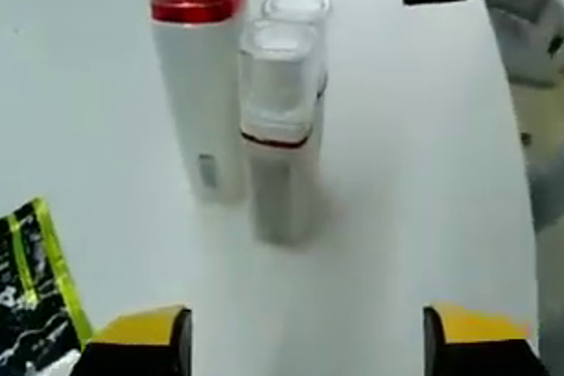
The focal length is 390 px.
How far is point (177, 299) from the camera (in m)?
0.188
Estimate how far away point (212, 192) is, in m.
0.226
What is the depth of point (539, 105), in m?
1.525
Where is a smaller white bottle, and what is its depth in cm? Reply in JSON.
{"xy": [281, 48], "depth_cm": 13.5}
